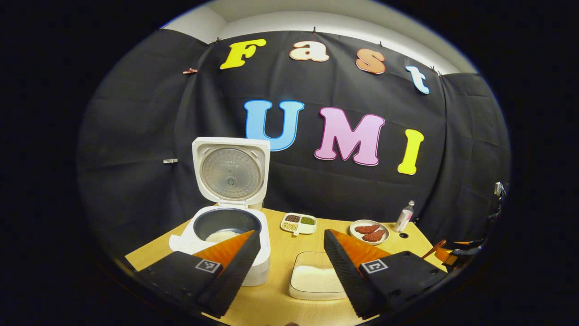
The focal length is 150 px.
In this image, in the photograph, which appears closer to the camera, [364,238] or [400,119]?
[364,238]

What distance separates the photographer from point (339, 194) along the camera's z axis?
714mm

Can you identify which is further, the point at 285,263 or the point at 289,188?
the point at 289,188

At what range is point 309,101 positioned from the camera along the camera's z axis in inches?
27.19

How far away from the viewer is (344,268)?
0.070 metres

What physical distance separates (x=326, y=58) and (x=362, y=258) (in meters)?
0.956

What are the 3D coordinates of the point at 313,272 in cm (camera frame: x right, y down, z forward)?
(7.1, 36.7, 30.9)

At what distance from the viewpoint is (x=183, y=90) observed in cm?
67.5

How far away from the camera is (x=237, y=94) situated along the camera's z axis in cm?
73.1

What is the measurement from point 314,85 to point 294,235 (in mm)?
825

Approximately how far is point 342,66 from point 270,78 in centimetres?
42.3

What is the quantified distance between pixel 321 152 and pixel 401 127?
0.488m

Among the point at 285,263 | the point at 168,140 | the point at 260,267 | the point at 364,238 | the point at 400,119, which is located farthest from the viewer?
the point at 168,140

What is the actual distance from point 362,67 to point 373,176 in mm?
710

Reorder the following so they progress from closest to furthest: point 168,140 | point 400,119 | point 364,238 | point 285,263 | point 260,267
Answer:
point 260,267 → point 285,263 → point 364,238 → point 400,119 → point 168,140

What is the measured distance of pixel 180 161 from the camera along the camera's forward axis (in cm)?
76.4

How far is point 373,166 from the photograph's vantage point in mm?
659

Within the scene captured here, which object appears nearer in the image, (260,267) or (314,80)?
(260,267)

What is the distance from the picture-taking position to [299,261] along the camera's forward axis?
319 mm

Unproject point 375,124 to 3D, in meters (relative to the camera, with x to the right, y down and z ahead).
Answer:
(0.441, -0.228, 0.631)

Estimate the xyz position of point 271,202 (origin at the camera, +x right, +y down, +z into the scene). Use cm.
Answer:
(-10.0, 25.3, 78.8)

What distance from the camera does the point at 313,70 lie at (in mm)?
652

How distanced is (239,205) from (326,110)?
2.066 ft
